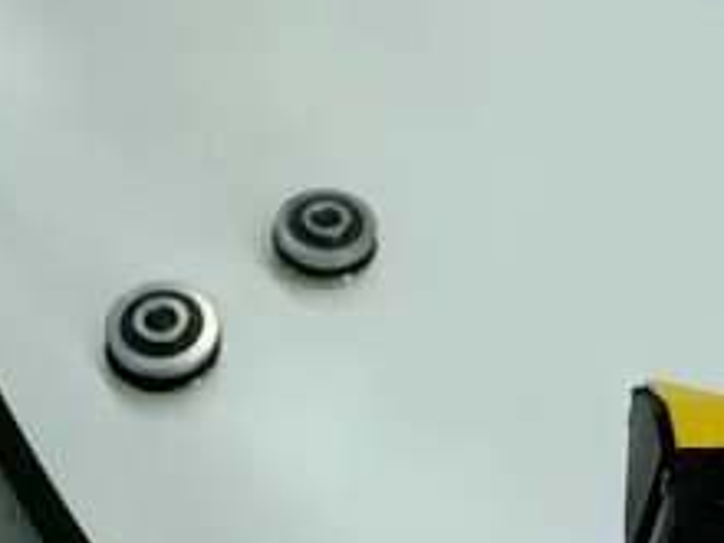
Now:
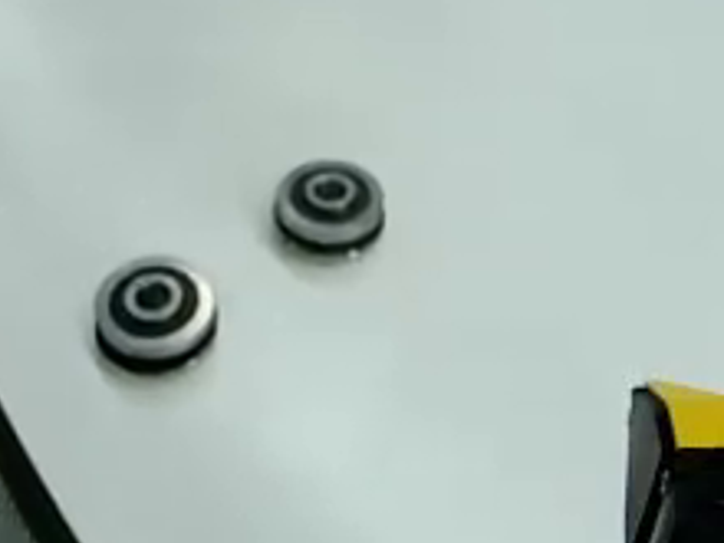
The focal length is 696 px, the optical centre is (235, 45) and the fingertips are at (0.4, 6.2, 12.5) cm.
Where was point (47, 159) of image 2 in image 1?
[51, 183]
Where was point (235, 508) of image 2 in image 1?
[242, 520]
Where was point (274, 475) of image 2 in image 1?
[278, 489]
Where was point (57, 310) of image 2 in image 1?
[68, 331]
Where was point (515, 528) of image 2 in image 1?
[508, 541]
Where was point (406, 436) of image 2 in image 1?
[403, 451]
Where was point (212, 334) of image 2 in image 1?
[216, 355]
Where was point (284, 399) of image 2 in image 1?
[284, 418]
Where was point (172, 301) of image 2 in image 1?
[179, 323]
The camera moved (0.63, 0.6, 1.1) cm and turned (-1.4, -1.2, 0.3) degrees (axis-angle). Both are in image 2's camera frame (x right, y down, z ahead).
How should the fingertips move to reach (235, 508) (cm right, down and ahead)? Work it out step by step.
Same point in image 1: (242, 520)
Lens distortion: significant, but it mostly cancels in the depth
Without the rotation = (242, 520) rotated by (1.4, 1.2, -0.3) degrees = (259, 496)
Shift in x = 259 - 235 = 24 px
Pixels from centre = 259 - 235 = 24 px
Depth = (focal length * move right - pixels from centre * move ahead) / shift = (696 * 0.63 - 24 * 1.1) / 24 = (438.48 - 26.4) / 24 = 412.08 / 24 = 17.2 cm
Right of the camera ≈ 0.0 cm
Down from the camera ≈ 13.6 cm
From the fingertips = (right, down, depth) - fingertips = (0.0, 13.6, 17.2) - (0.4, 6.2, 12.5) = (-0.4, 7.4, 4.7) cm
Is that point where the fingertips would close? no
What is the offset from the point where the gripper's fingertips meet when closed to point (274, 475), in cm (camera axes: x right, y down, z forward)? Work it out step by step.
Same point in image 1: (278, 489)
Lens distortion: significant, but it mostly cancels in the depth
Without the rotation = (278, 489) rotated by (1.4, 1.2, -0.3) degrees = (294, 466)
Shift in x = 294 - 274 = 20 px
Pixels from centre = 294 - 235 = 59 px
Depth = (focal length * move right - pixels from centre * move ahead) / shift = (696 * 0.63 - 59 * 1.1) / 20 = (438.48 - 64.9) / 20 = 373.58 / 20 = 18.7 cm
Right of the camera ≈ 1.2 cm
Down from the camera ≈ 13.4 cm
From the fingertips = (right, down, depth) - fingertips = (1.2, 13.4, 18.7) - (0.4, 6.2, 12.5) = (0.8, 7.2, 6.2) cm
Is that point where the fingertips would close? no
